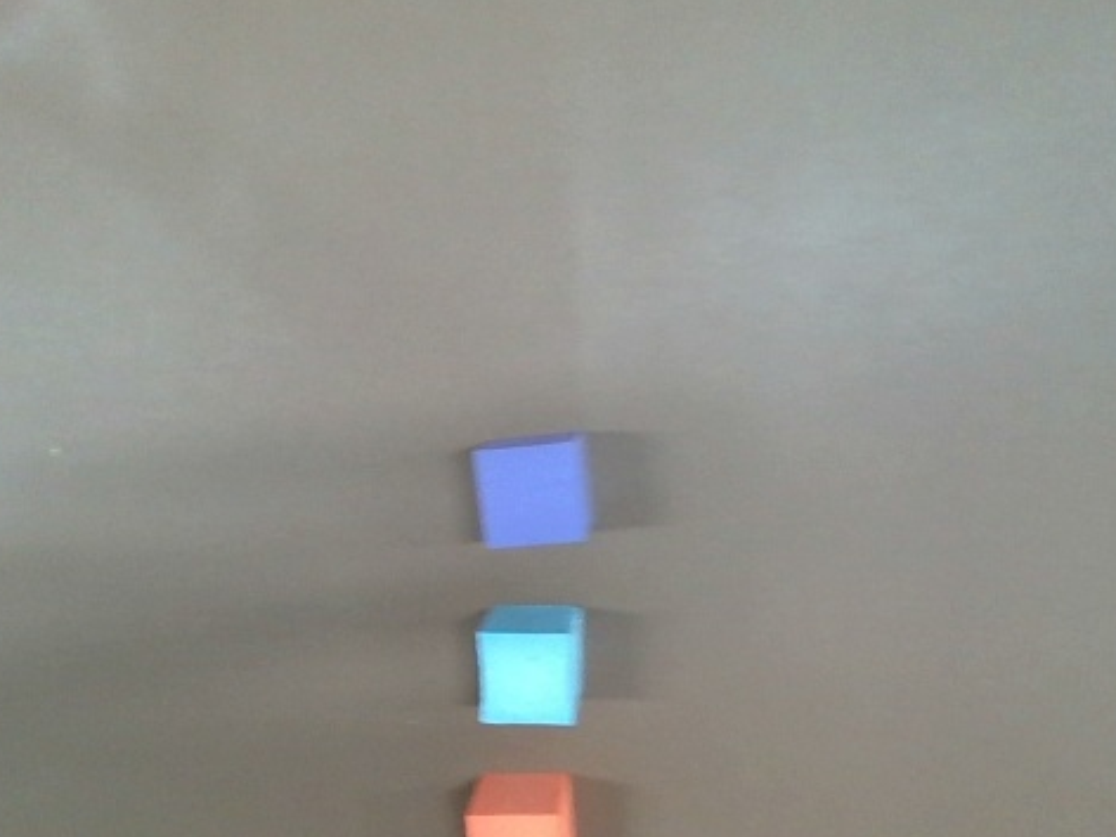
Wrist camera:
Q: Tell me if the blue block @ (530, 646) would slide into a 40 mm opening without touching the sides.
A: No.
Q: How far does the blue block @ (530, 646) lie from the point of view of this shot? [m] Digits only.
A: 0.570
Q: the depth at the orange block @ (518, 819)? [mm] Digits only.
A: 607
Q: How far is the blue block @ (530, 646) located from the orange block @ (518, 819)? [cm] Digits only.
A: 12.4
